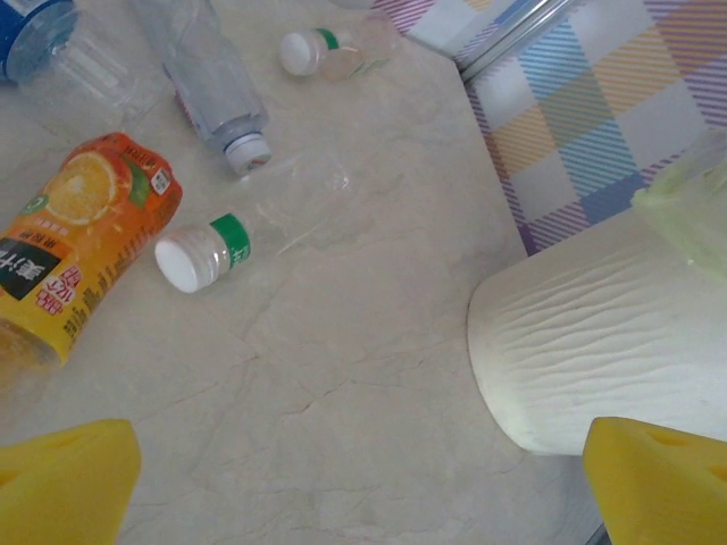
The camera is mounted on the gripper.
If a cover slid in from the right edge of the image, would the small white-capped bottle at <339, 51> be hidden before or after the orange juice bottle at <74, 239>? before
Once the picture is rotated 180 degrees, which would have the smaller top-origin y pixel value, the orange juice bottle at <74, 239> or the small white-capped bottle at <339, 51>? the orange juice bottle
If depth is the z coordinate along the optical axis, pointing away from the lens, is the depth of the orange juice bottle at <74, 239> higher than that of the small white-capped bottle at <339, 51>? no
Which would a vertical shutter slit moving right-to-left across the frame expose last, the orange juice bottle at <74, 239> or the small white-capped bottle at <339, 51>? the orange juice bottle
